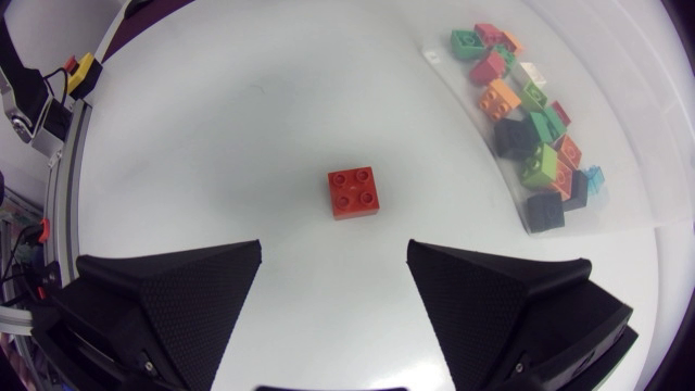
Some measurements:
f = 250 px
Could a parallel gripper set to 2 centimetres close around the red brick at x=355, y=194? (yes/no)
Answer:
No
